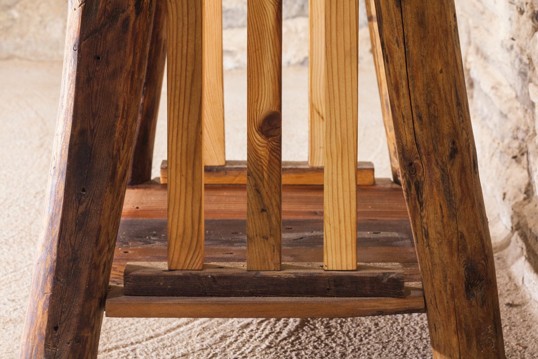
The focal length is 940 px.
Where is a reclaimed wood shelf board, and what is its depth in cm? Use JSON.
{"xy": [295, 250], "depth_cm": 125.1}
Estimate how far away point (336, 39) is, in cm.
101.1
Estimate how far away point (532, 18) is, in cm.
145.0
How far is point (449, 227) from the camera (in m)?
1.02
